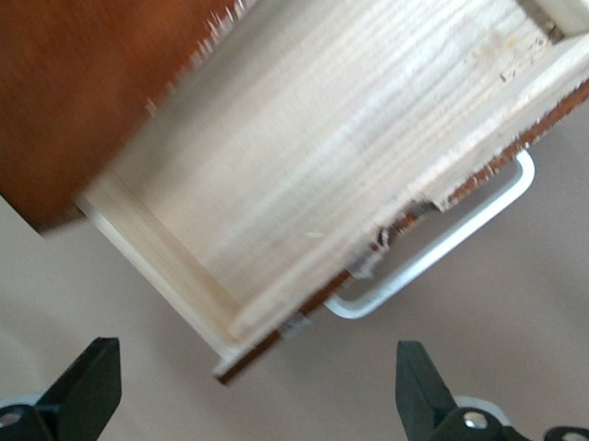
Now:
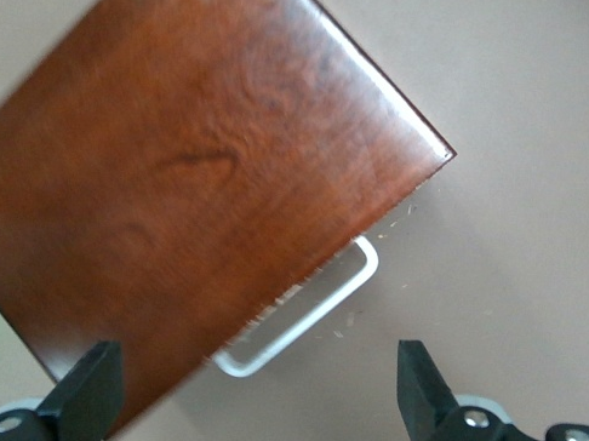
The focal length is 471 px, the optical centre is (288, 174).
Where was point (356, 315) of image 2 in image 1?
hidden
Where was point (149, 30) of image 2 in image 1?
out of view
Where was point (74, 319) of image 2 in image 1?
out of view
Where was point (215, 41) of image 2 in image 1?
out of view
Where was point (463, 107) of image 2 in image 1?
out of view
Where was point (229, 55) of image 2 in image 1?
out of view
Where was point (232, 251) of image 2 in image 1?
out of view
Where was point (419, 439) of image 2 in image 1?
on the gripper
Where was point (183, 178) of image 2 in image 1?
out of view
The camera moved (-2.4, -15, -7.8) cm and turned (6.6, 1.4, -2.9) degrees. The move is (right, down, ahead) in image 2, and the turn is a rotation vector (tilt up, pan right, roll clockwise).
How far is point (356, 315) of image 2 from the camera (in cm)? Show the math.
Same point in image 1: hidden, so can't triangulate
Depth by eye ≈ 53.6 cm
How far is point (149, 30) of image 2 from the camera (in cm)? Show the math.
Same point in image 1: out of view, so can't triangulate
Depth by eye ≈ 34.1 cm
